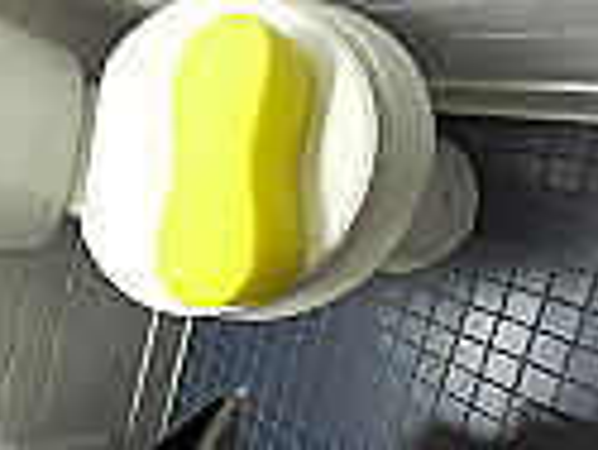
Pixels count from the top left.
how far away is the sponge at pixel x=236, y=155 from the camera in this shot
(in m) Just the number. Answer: 0.326
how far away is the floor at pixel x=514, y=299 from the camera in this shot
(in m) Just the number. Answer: 0.648
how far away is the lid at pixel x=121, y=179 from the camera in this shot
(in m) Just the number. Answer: 0.578
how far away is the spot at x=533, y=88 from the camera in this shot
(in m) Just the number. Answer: 0.546
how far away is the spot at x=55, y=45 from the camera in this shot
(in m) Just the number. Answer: 0.614
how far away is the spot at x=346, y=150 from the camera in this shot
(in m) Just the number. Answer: 0.327
